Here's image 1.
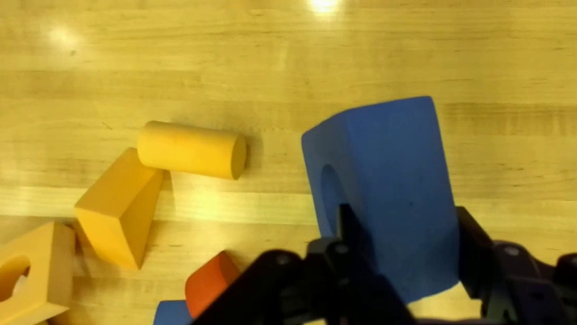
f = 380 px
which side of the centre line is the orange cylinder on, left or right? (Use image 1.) Left
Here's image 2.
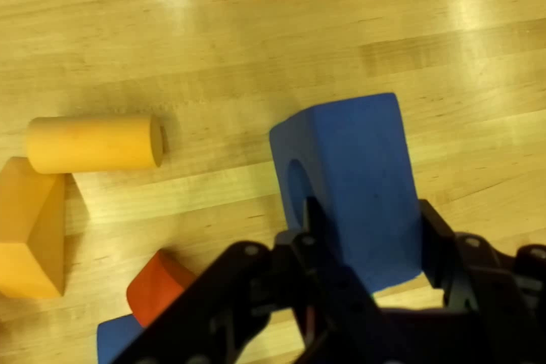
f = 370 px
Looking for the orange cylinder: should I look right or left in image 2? Left
